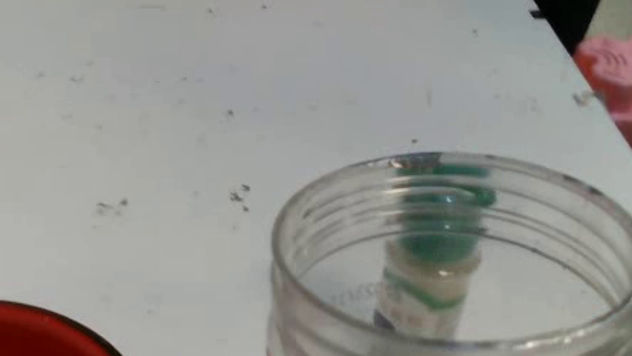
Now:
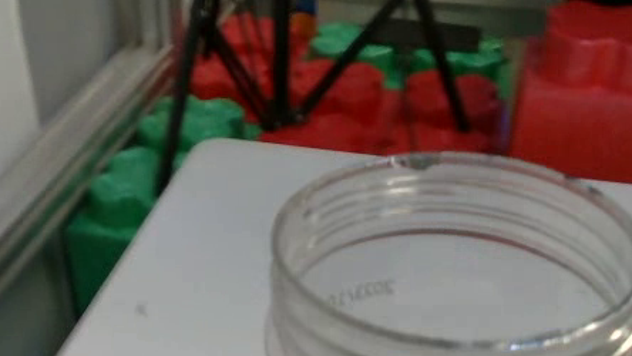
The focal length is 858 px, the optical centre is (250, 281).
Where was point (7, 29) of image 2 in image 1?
out of view
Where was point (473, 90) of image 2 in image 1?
out of view
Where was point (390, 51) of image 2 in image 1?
out of view
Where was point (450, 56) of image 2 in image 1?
out of view
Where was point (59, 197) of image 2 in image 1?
out of view
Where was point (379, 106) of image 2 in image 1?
out of view
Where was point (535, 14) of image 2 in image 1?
out of view
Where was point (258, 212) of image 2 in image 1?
out of view
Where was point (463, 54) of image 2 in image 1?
out of view
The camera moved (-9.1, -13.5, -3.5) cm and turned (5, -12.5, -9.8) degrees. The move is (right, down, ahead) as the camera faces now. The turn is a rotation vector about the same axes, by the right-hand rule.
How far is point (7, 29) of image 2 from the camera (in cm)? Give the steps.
Match in image 1: out of view, so can't triangulate
Estimated depth: about 88.7 cm
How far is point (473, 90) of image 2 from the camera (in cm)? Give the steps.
Match in image 1: out of view, so can't triangulate
Estimated depth: about 109.0 cm
